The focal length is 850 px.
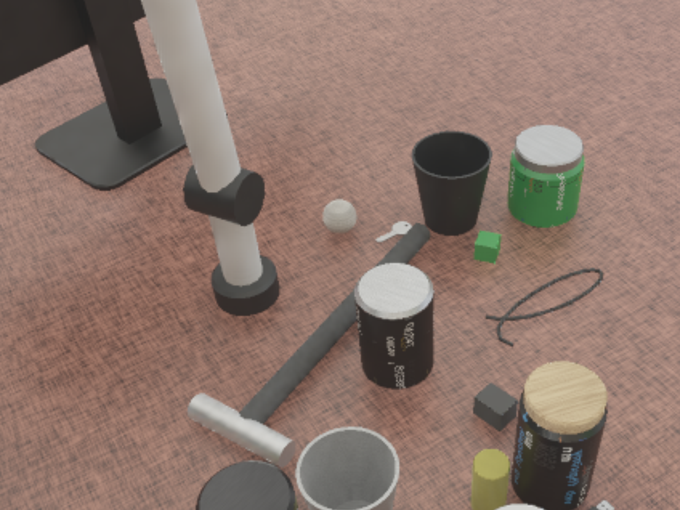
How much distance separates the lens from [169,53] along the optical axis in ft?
2.40

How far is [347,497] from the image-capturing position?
29.31 inches

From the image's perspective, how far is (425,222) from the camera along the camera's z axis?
1021 millimetres

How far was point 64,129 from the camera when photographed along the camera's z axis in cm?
121.7

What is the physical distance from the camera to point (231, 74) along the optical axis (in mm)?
1314

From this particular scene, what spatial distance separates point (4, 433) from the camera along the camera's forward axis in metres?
0.84

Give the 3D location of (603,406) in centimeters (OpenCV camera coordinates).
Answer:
(20.6, 11.8, 64.4)

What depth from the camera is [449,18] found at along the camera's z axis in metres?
1.40

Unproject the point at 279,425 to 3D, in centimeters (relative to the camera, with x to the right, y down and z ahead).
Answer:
(-5.8, 16.6, 82.2)

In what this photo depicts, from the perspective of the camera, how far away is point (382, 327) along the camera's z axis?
0.78 m

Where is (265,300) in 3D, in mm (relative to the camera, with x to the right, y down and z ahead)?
(-79, 50, 927)

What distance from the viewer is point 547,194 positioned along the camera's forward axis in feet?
3.17
